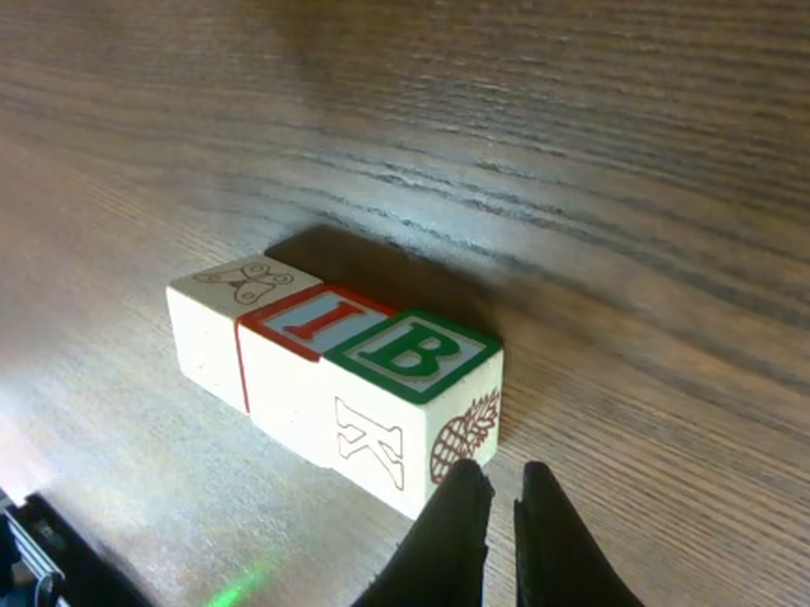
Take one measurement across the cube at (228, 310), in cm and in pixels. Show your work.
True span ≈ 3.9 cm
Endpoints: (190, 378), (260, 255)
Span in the image = sqrt((260 - 190)^2 + (378 - 255)^2) = 142 px
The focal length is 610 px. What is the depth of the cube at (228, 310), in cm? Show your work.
Depth = focal length * true span / span in the image = 610 * 3.9 / 142 = 16.8 cm
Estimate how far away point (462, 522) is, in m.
0.071
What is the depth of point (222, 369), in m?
0.154
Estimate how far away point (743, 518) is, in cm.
11.8
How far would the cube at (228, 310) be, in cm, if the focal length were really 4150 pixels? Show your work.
Depth = focal length * true span / span in the image = 4150 * 3.9 / 142 = 114.0 cm
